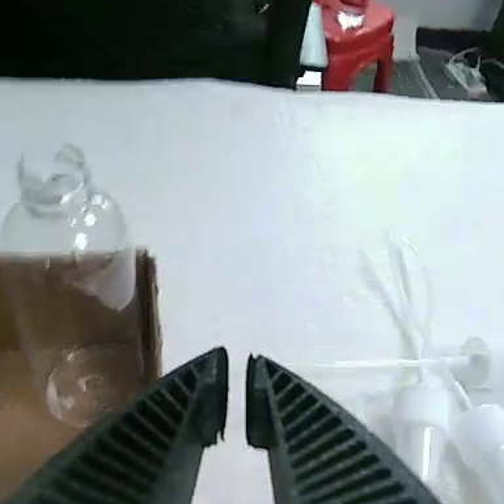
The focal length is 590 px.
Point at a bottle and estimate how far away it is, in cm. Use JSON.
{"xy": [66, 248], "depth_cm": 18.3}
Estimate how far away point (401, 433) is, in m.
0.25
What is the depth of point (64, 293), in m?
0.20
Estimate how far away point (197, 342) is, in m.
0.28
